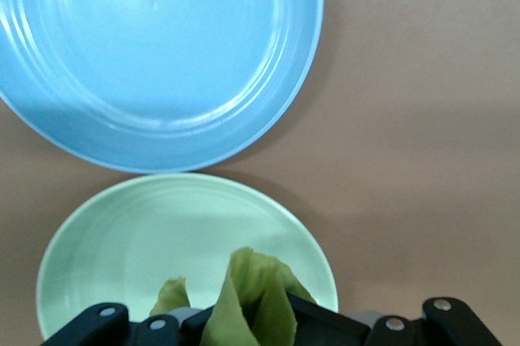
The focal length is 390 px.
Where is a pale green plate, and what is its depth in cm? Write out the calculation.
Location: (150, 230)
Edges: (42, 261), (311, 236)
Span in the image = √((311 - 42)² + (261 - 236)²) = 270 px
Actual span ≈ 17.4 cm
Distance = focal length · actual span / span in the image = 390 · 17.4 / 270 = 25.1 cm
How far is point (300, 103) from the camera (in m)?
0.25
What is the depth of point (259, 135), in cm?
22.8
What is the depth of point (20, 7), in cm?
22.4
